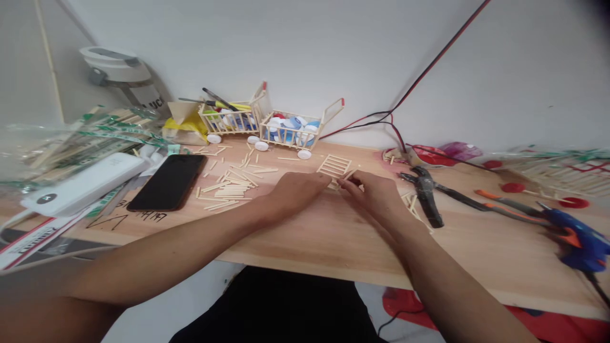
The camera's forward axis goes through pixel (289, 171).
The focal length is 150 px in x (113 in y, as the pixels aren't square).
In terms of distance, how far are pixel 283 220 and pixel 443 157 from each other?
466 mm

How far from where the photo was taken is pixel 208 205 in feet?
0.867

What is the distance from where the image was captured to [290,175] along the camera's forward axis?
254mm

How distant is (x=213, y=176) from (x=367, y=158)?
0.386 meters

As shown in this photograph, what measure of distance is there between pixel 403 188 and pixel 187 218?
44.1 cm

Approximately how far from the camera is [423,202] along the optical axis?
308 mm

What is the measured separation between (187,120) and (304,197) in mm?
341

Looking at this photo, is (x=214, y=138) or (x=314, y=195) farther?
(x=214, y=138)

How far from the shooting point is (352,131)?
1.339 ft

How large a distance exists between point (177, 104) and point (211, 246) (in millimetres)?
355

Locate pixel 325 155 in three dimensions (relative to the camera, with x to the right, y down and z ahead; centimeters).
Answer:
(9.4, -5.4, 39.2)

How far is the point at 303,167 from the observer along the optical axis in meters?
0.354

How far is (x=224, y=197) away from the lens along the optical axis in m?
0.279

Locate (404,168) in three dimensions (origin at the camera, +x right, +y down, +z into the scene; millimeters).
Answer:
(298, -11, 392)

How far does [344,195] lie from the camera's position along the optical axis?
0.311 meters

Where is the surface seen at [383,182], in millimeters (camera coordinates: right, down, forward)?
(146, 22, 233)

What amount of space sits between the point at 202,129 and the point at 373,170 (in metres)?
0.445

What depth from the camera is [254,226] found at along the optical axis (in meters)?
0.207

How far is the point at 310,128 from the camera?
1.106 feet
